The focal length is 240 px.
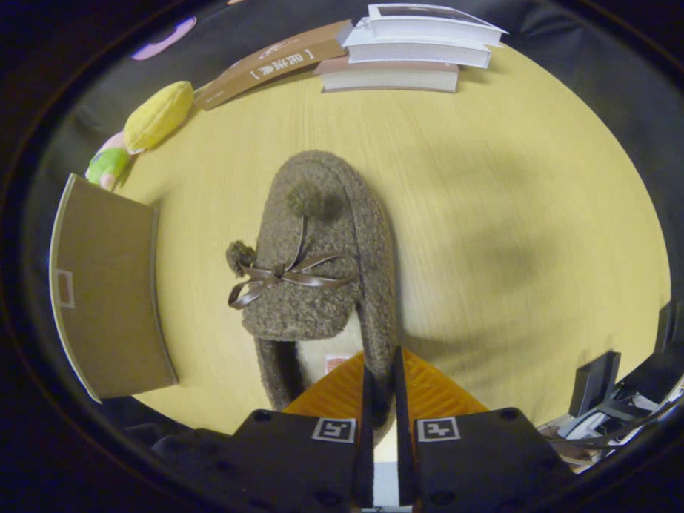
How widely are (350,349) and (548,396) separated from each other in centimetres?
17.1

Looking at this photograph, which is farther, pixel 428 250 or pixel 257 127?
pixel 257 127

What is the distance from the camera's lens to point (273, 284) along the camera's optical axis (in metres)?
0.126

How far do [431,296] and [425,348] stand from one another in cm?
4.2

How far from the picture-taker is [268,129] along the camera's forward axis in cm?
24.7

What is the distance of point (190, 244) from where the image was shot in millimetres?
236

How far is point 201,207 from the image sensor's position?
24.3 cm

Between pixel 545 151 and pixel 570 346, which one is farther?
pixel 545 151

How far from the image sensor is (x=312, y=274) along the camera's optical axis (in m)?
0.122

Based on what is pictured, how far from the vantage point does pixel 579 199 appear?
141 mm

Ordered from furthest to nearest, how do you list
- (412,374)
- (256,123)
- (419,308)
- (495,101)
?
(256,123) > (495,101) > (419,308) > (412,374)

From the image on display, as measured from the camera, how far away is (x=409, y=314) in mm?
156

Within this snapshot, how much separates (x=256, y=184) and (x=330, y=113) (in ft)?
0.400

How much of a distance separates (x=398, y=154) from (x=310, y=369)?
21.5 centimetres

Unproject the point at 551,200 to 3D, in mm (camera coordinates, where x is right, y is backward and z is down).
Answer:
(179, -149, -60)

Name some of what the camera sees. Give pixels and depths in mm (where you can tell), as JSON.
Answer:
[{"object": "brown cardboard panel", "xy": [105, 290]}, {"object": "yellow table", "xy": [517, 208], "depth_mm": 155}, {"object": "ribbon bow", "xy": [284, 276]}]

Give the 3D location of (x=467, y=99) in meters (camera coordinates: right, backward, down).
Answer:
(0.132, -0.197, -0.213)

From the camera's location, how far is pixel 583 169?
0.474ft
